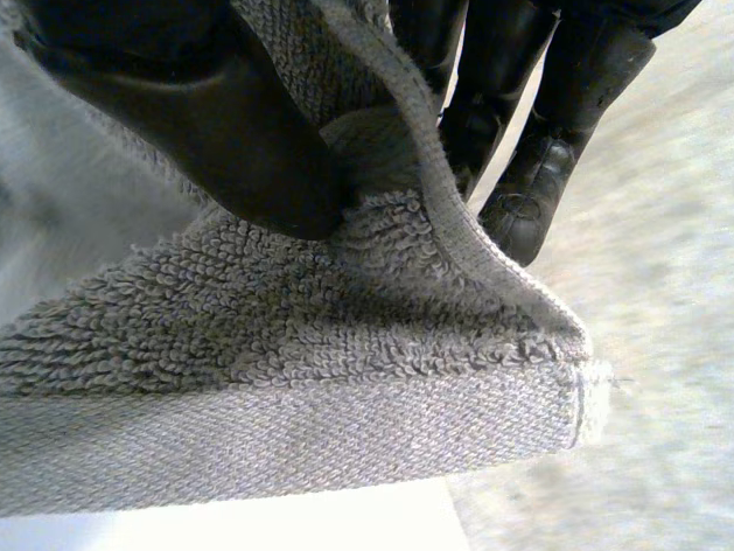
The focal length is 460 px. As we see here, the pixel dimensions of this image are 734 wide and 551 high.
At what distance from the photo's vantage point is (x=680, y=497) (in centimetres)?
54.3

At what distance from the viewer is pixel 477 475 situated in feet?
2.231

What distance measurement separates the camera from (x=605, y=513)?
585 millimetres

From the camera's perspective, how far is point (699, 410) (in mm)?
539

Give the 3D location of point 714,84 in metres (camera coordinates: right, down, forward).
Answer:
(0.419, -0.230, 0.553)

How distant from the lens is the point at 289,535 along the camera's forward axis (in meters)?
0.474

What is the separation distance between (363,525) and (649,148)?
1.941ft

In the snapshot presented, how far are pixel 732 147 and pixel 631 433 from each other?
0.363 meters

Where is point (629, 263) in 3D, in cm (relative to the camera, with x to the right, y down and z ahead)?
(33.7, -1.6, 59.0)

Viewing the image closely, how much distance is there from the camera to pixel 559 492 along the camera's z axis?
0.616 meters

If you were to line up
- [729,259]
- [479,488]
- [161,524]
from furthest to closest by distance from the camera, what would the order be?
[479,488], [729,259], [161,524]

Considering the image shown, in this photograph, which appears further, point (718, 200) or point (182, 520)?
point (718, 200)

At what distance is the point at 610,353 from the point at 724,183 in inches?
9.45

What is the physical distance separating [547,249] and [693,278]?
0.173 m

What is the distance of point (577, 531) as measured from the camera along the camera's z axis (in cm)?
60.2

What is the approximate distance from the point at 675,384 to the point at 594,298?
13.5 centimetres

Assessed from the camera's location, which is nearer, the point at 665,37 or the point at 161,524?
the point at 161,524

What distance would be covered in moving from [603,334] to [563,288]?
0.078 meters

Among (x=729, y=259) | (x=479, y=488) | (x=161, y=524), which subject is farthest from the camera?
(x=479, y=488)

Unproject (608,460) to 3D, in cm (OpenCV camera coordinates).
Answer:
(30.8, 23.6, 58.7)

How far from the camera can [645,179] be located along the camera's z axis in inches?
23.08

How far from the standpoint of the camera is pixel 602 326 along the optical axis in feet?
1.976
